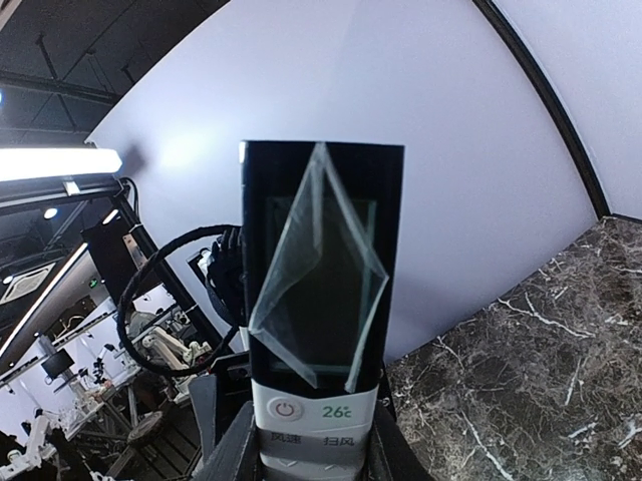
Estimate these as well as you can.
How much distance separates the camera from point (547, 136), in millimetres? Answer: Around 649 millimetres.
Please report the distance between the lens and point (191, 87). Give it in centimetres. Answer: About 72.6 centimetres from the camera.
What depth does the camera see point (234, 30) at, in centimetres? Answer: That's 68.5 centimetres.
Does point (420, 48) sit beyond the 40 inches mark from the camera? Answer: No
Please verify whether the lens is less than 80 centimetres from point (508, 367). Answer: Yes
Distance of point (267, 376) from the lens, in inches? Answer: About 2.8 inches from the camera.
